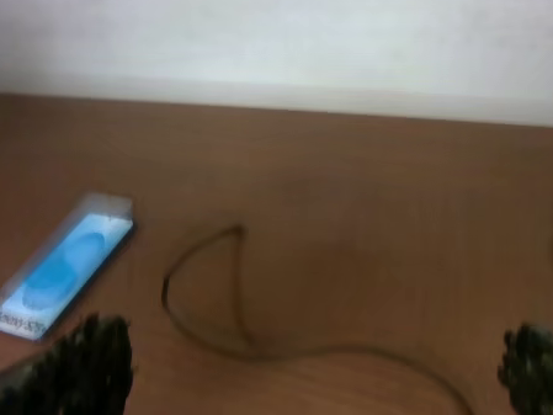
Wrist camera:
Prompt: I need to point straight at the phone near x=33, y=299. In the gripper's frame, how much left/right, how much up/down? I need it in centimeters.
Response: Move the gripper 29.5 cm left and 19.4 cm down.

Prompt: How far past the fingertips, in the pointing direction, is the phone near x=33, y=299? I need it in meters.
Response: That'd be 0.245 m.

